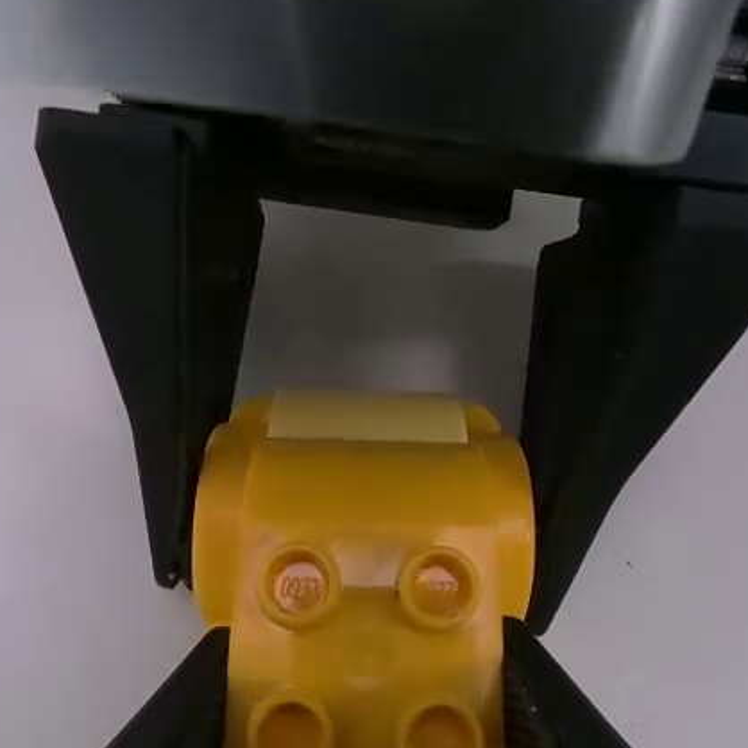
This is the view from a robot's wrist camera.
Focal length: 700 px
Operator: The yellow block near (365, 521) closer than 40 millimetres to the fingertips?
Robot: Yes
